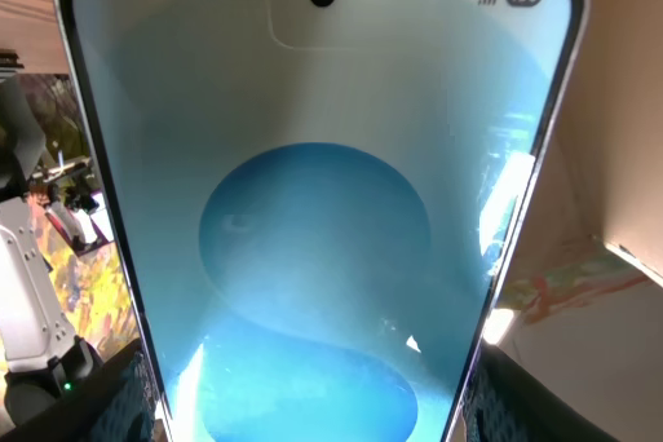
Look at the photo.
**Question:** Where does the phone located at (x=314, y=235) sit laterally compared with the fingertips in cm? Number only. Use signs: + is right.
**Answer:** 0.1

**Question:** How far do you have to raise or lower the gripper, in its own frame, to point straight at the phone located at (x=314, y=235) in cm? Number only. Positive means up.
**Answer:** 3.6

